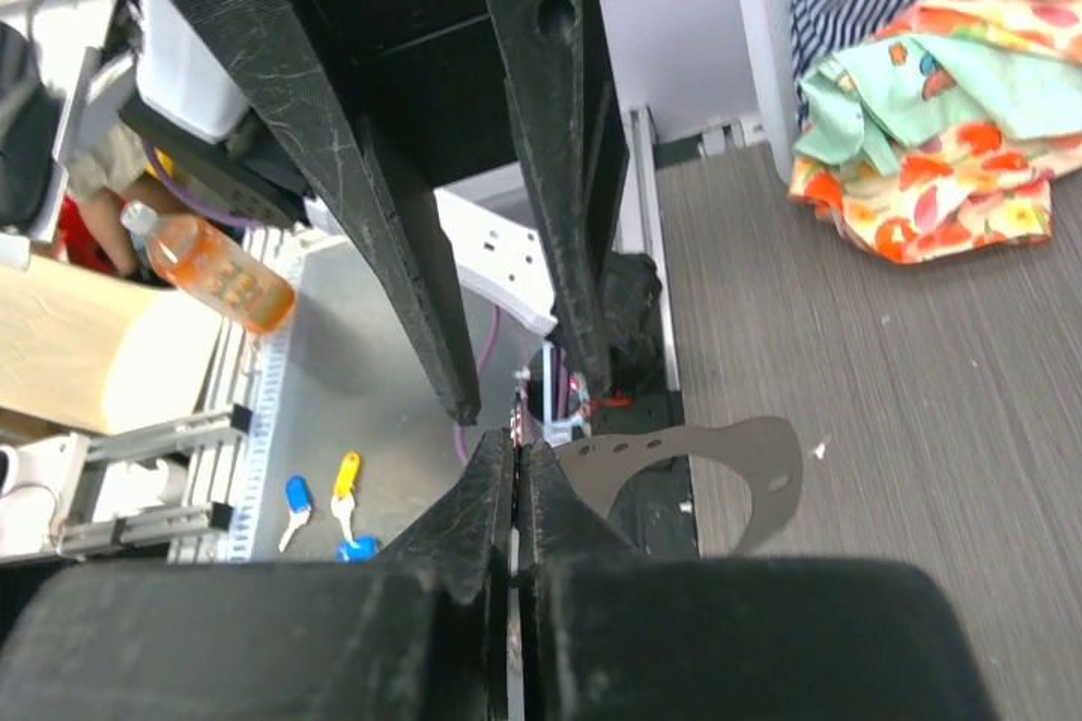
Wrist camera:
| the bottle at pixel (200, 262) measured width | 7.4 cm |
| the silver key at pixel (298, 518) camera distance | 67.3 cm |
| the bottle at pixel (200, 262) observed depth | 70.1 cm |
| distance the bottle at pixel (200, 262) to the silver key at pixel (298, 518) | 29.7 cm |
